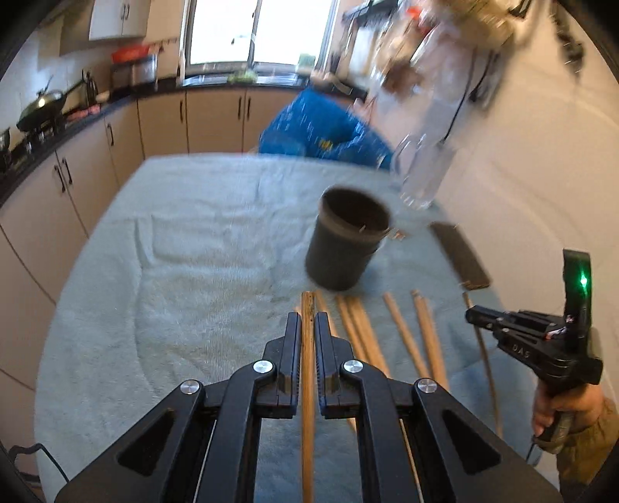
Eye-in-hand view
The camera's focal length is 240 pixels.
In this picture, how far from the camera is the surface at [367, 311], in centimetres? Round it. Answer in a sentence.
From where the picture was taken, the surface at [367, 311] is about 28 centimetres away.
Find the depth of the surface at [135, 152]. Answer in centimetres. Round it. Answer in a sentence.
From where the picture was taken, the surface at [135, 152] is about 112 centimetres away.
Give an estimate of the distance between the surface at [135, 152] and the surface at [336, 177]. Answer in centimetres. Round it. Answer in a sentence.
As the crow flies, the surface at [135, 152] to the surface at [336, 177] is 142 centimetres.
